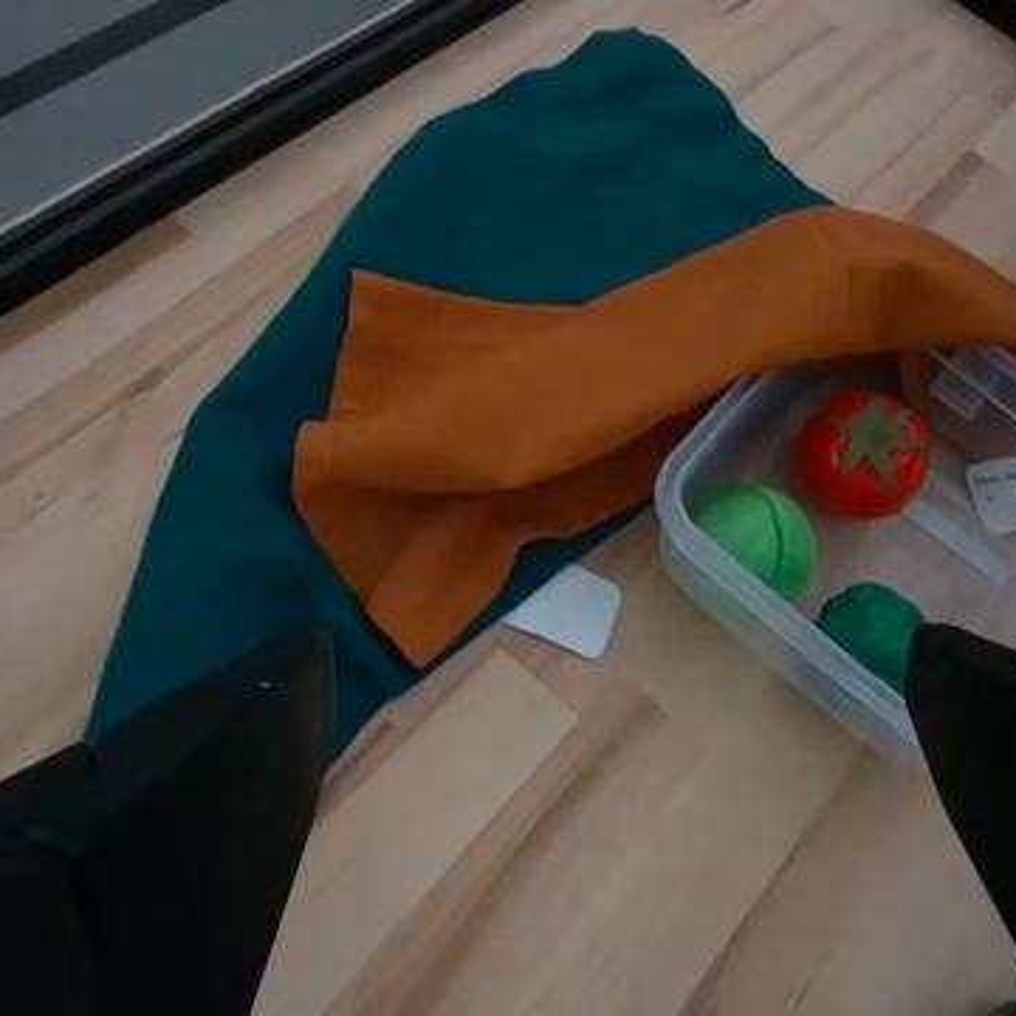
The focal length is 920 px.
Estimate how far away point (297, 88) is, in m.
0.457
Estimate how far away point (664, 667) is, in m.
0.373
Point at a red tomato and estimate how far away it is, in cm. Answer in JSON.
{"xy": [867, 450], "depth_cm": 37.5}
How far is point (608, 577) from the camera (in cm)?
38.5
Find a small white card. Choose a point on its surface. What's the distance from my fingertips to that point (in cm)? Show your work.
Where the fingertips would meet: at (626, 676), depth ≈ 11.0 cm
Small white card: at (565, 611), depth ≈ 37.4 cm
Ahead = object depth - fingertip depth = 37.4 - 11.0 = 26.4 cm
Right of the fingertips ≈ 0.0 cm
Down from the fingertips ≈ 1.9 cm
Straight-line distance = sqrt(ahead^2 + right^2 + down^2) = sqrt(26.4^2 + 0.0^2 + 1.9^2) = 26.5 cm
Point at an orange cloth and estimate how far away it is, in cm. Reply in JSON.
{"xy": [565, 396], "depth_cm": 36.6}
